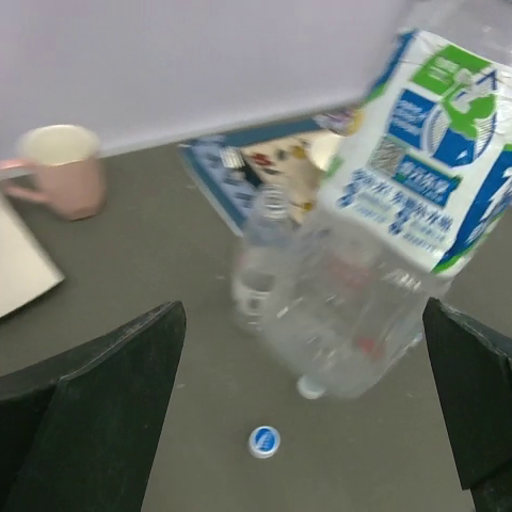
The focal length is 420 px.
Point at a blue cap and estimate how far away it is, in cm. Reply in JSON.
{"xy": [265, 437], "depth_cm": 44.6}
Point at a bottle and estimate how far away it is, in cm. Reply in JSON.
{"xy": [476, 90], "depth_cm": 12.9}
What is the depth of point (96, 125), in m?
0.683
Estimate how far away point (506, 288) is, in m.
0.675
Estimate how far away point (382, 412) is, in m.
0.504
